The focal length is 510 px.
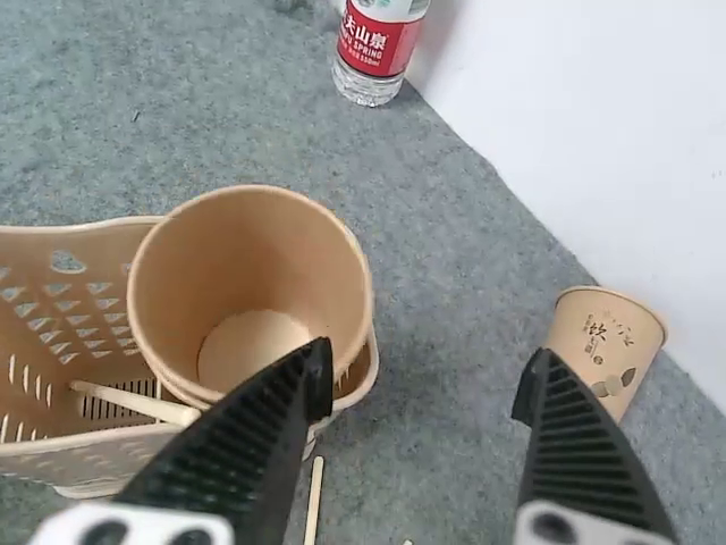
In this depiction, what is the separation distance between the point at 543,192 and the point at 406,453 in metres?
0.257

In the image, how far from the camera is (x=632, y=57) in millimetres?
347

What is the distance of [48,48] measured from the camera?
436 mm

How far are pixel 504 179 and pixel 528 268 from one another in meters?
0.097

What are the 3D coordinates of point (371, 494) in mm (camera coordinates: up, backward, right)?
(-135, -312, 9)

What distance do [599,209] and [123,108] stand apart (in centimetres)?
39.5

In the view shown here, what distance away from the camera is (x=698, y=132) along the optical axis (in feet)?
1.116

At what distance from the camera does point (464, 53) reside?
44.4 centimetres

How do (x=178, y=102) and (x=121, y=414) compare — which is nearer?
(x=121, y=414)

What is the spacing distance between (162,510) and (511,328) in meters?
0.339

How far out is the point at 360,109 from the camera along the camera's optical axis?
0.469 m

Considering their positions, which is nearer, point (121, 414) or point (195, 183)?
point (121, 414)

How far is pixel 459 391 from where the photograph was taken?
0.354m

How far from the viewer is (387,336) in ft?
1.183

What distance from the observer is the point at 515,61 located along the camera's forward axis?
41.3 cm

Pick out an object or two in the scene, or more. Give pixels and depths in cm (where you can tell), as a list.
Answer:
- stacked cups (250, 273)
- basket (45, 294): 22.4 cm

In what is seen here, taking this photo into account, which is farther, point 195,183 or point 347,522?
point 195,183

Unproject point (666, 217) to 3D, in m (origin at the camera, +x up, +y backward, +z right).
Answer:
(0.040, -0.384, 0.229)
